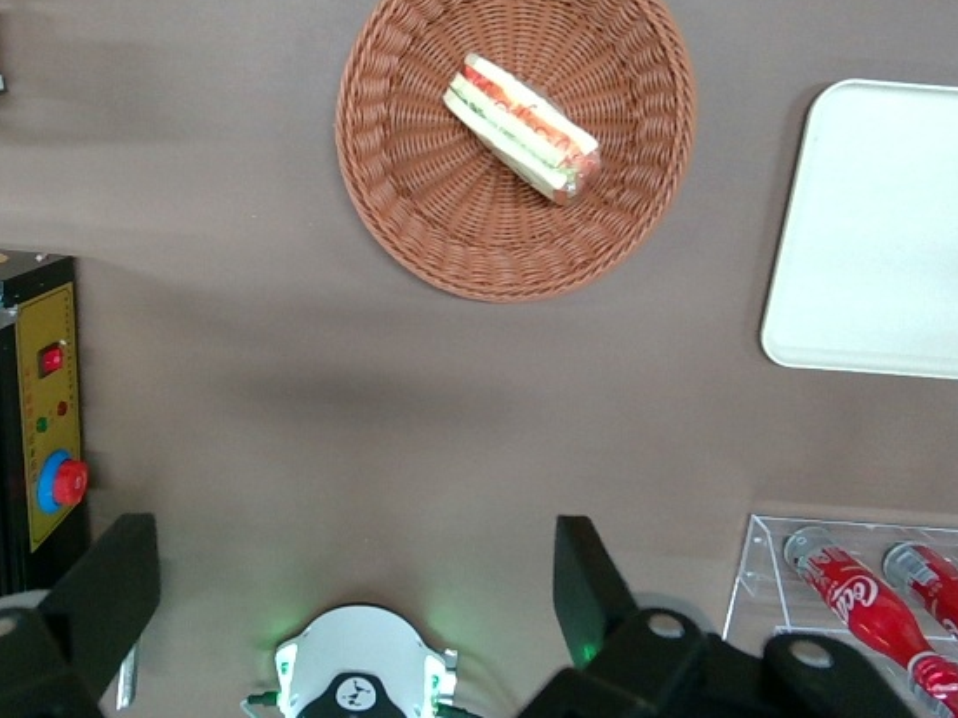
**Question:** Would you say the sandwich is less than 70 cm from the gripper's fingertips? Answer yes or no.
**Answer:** yes

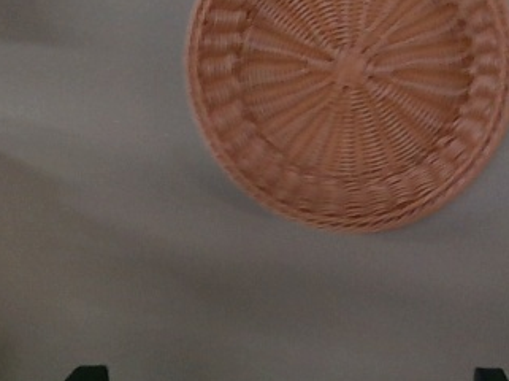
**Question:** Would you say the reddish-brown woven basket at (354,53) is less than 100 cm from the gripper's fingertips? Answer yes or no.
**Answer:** yes

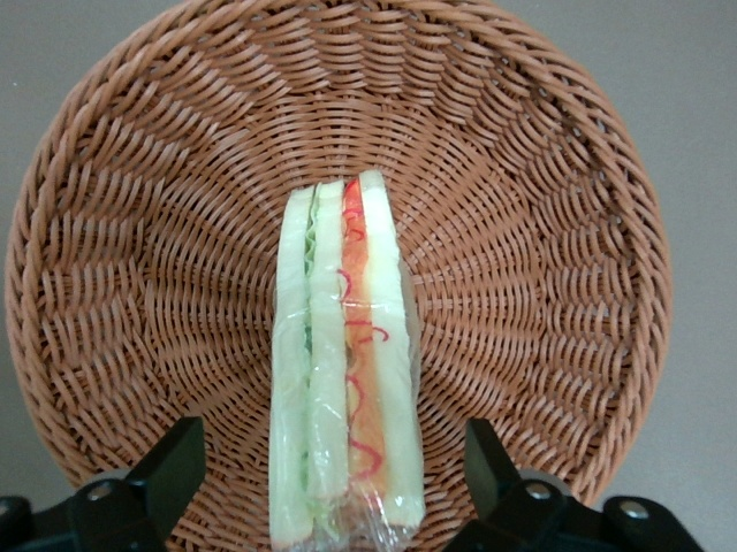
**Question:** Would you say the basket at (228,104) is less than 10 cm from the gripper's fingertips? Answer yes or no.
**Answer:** no

